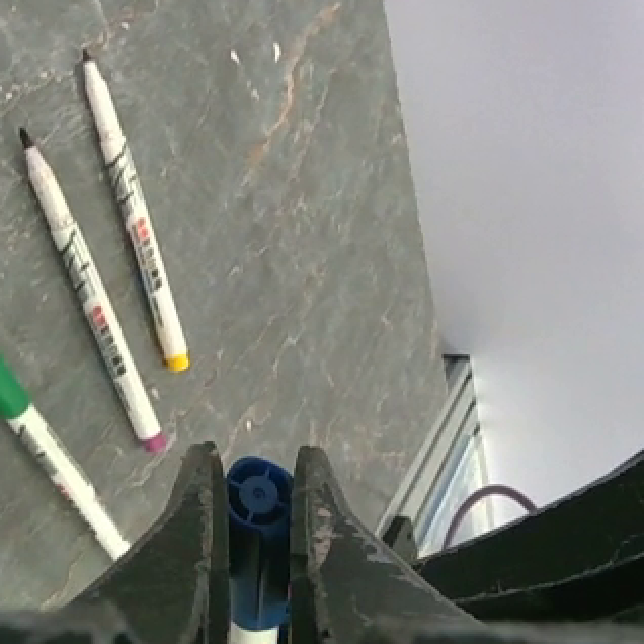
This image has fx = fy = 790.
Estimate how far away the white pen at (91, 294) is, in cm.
30.8
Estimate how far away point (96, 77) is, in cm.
29.9
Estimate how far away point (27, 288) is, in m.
0.276
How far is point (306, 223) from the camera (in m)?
0.465
